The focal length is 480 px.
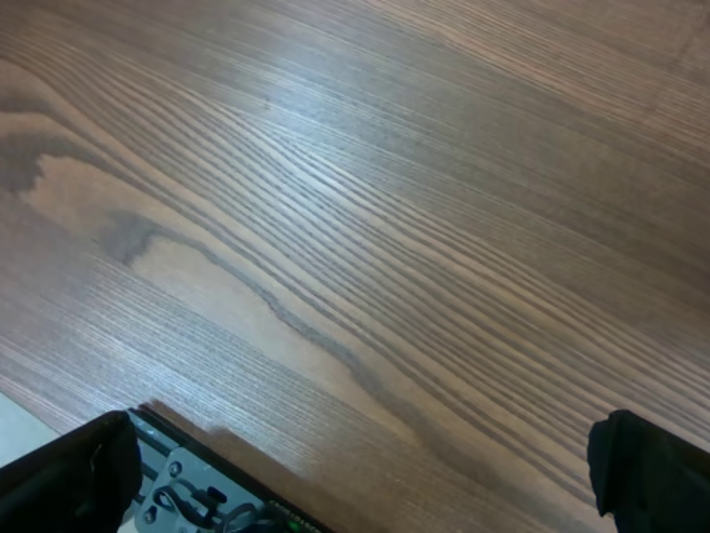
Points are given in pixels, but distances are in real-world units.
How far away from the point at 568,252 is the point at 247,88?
0.273 m

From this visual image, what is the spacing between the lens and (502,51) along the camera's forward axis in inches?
13.83

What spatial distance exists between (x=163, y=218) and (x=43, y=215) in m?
0.108

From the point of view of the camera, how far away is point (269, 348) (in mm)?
357

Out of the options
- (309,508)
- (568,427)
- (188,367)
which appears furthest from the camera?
(188,367)

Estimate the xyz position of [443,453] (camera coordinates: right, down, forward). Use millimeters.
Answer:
(61, 129, 328)

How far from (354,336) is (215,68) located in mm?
241

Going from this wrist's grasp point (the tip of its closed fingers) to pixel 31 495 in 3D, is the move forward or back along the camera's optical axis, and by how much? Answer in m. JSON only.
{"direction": "back", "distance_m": 0.026}

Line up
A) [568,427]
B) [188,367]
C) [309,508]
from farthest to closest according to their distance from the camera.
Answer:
[188,367]
[309,508]
[568,427]

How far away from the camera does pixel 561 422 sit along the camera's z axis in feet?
1.042

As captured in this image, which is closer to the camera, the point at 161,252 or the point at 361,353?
the point at 361,353

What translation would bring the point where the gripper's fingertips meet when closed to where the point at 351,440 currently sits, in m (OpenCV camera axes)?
(-0.005, 0.089, 0.244)

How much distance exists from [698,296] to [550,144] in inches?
5.64

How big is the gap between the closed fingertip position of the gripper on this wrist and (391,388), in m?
0.251

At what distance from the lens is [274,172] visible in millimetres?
371

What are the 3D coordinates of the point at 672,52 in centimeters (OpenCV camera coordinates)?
(22.6, -15.2, 33.0)

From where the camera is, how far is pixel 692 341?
0.308 meters

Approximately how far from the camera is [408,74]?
14.23 inches

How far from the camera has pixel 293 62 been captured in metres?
0.378

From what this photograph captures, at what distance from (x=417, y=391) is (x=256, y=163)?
0.209m

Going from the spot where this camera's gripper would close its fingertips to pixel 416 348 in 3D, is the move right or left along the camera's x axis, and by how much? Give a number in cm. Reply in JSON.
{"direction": "right", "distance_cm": 4.1}

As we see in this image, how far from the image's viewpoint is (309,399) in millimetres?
348

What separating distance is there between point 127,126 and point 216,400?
0.232 m

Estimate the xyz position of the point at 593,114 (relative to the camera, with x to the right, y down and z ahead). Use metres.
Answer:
(0.171, -0.108, 0.335)

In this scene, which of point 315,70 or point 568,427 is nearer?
point 568,427

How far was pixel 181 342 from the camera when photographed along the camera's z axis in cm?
36.9

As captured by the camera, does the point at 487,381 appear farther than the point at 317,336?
No
